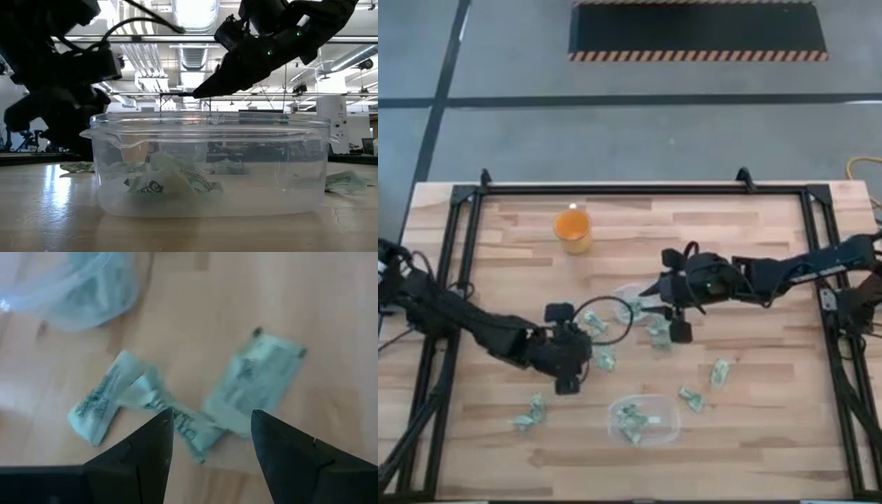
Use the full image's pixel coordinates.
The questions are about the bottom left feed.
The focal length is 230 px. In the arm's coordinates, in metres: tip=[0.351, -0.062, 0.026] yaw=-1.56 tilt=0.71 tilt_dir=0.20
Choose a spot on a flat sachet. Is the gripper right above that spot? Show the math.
Flat sachet: at (253, 378)
Spot straight below the gripper: (216, 425)
Gap right in the image: about 0.022 m
Gap up in the image: about 0.025 m
Image right, in the arm's axes = (cos(yaw), sin(yaw)) = (cos(-1.56), sin(-1.56)) = (0.011, -1.000)
Image up, in the arm's axes = (-sin(yaw), cos(yaw)) = (1.000, 0.011)
Move = gap right * image right + gap up * image up = 0.022 * (0.011, -1.000) + 0.025 * (1.000, 0.011) = (0.025, -0.022) m
New position = tip + move = (0.351, -0.062) + (0.025, -0.022) = (0.376, -0.084) m
Length of the move = sqrt(0.025^2 + (-0.022)^2) = 0.033 m
Lined up (within 0.02 m)? 0.033 >= 0.02, so no
